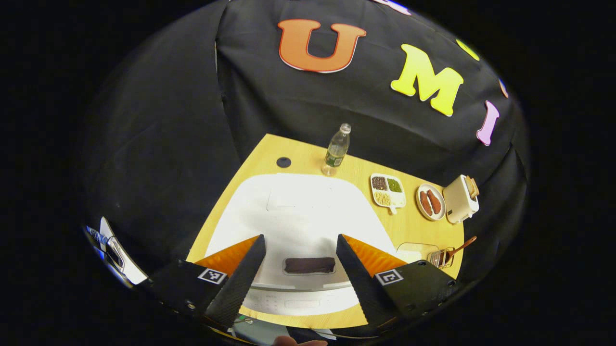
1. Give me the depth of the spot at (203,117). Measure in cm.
49.0
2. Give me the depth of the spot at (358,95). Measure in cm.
48.0
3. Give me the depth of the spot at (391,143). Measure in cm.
61.2
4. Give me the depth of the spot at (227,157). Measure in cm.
74.1
